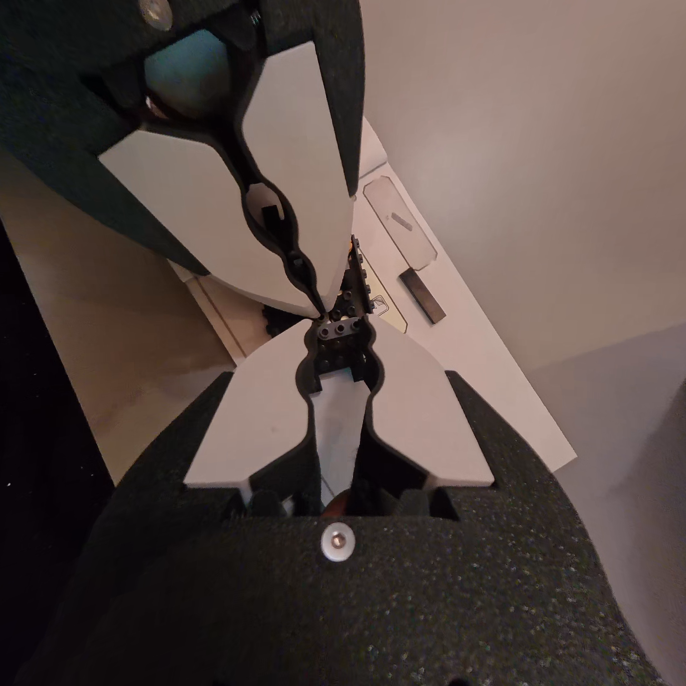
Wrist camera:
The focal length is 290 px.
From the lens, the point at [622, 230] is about 16.4 centimeters away.
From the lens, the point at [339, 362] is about 14.5 centimeters away.
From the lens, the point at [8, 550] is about 16.5 centimeters away.
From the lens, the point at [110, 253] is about 15.2 centimeters away.
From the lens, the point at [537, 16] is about 16.7 centimeters away.
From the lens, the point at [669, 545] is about 15.9 centimeters away.
